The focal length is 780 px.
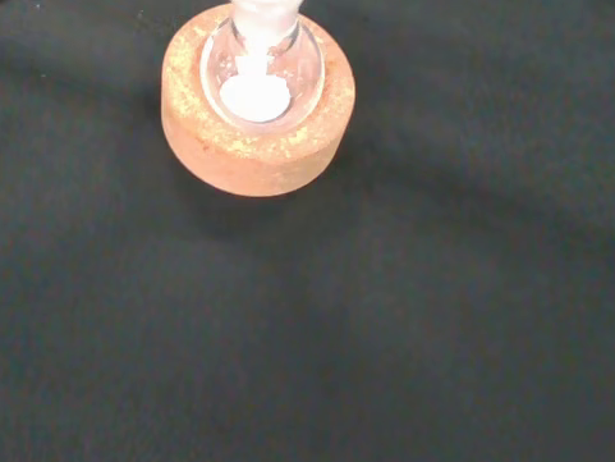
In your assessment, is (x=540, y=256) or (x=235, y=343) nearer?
(x=235, y=343)

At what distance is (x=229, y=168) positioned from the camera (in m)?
0.307

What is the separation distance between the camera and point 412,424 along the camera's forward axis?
0.299 metres

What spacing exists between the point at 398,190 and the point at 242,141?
0.257ft

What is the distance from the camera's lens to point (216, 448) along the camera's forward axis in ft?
0.921

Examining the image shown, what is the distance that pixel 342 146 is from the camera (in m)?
0.345

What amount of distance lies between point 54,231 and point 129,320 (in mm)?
47

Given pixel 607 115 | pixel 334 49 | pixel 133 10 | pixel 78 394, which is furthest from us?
pixel 607 115

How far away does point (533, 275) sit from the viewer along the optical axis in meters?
0.336

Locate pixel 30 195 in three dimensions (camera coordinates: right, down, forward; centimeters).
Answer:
(-10.9, -1.4, 30.7)

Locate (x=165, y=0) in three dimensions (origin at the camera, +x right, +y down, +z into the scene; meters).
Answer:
(-0.065, -0.106, 0.359)

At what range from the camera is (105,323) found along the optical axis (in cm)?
29.2

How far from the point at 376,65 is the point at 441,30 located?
0.141 ft

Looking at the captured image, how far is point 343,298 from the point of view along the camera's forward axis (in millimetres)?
314

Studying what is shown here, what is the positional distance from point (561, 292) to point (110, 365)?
188 millimetres

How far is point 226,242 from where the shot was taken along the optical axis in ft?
1.033

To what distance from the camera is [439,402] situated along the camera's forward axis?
0.304 meters

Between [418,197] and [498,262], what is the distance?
0.044 m

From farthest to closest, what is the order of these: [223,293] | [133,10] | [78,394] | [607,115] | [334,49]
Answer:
[607,115] → [133,10] → [334,49] → [223,293] → [78,394]

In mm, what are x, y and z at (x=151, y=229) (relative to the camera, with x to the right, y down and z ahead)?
(-62, -1, 311)

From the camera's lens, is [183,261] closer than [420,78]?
Yes

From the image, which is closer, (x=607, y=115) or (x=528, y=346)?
(x=528, y=346)

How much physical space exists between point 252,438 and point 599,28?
0.905ft
